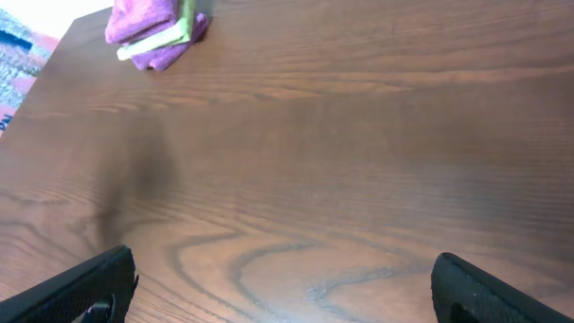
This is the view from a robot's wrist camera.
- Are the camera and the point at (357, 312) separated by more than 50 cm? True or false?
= false
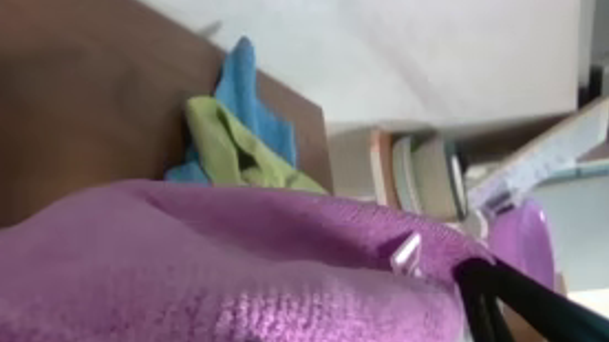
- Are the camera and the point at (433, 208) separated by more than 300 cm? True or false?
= false
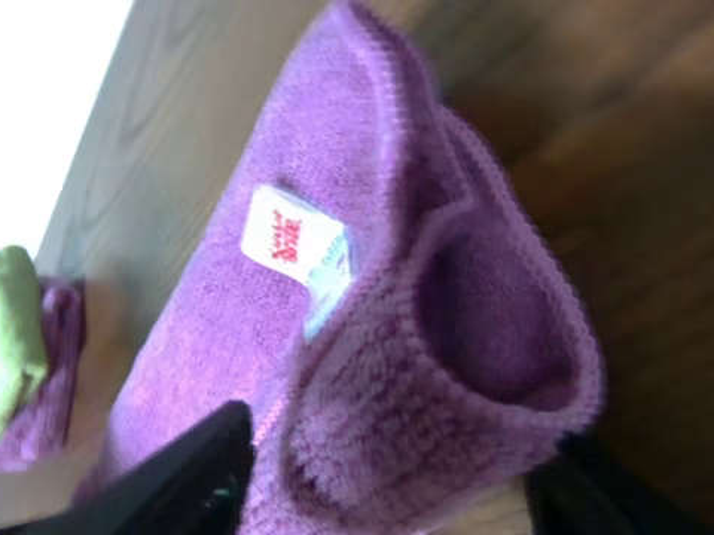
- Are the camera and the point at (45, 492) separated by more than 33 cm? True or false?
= true
